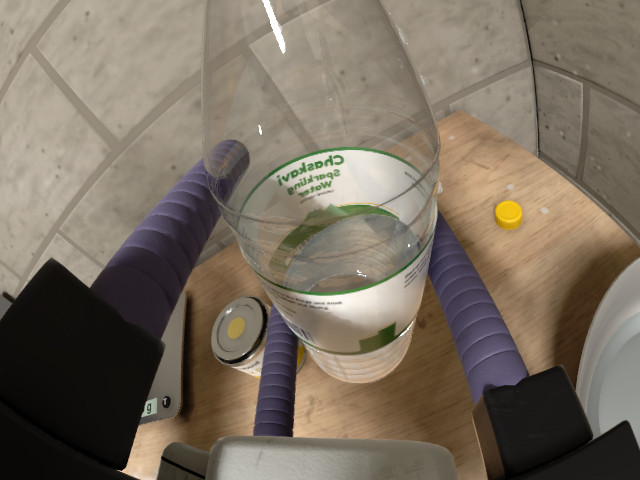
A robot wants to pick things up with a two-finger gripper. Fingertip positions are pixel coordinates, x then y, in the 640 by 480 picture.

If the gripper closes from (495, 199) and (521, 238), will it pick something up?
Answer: Yes

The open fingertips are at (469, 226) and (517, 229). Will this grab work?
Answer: No

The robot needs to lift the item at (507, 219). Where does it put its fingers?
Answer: [[485, 217], [532, 218]]

